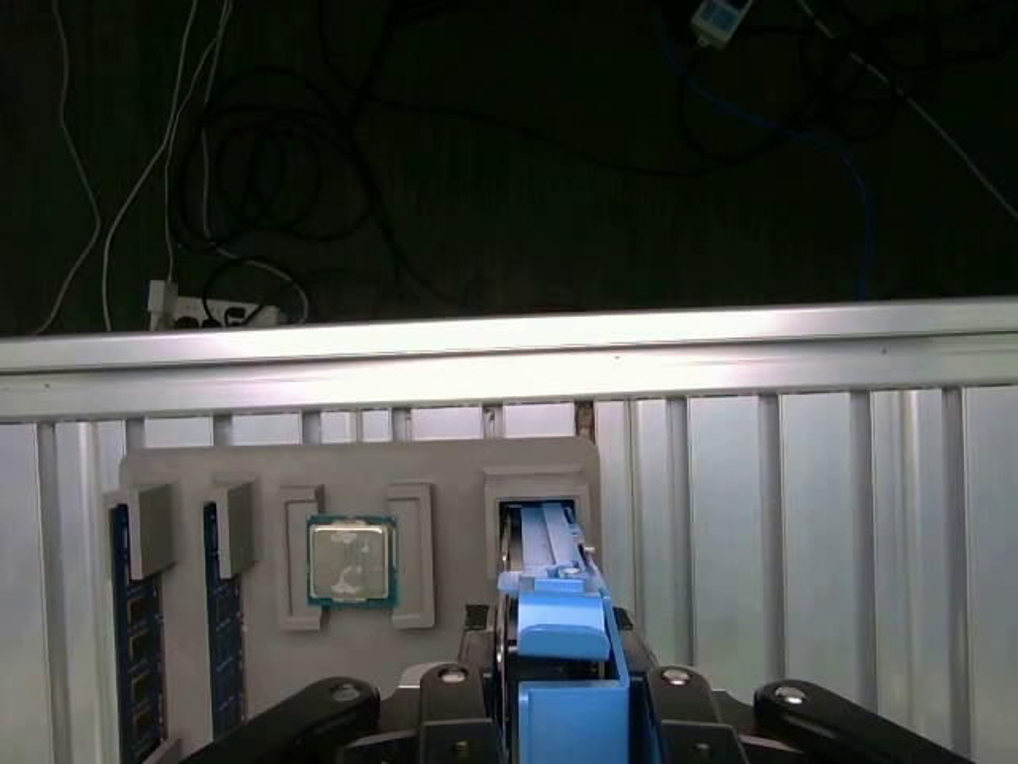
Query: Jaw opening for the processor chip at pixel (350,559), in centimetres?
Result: It measures about 3.6 cm.
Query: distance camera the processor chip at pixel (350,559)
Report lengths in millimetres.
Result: Close to 256 mm.
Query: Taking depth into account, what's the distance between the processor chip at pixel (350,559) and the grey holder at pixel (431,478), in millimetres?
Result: 46 mm
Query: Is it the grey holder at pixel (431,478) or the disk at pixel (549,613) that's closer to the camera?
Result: The disk is closest.
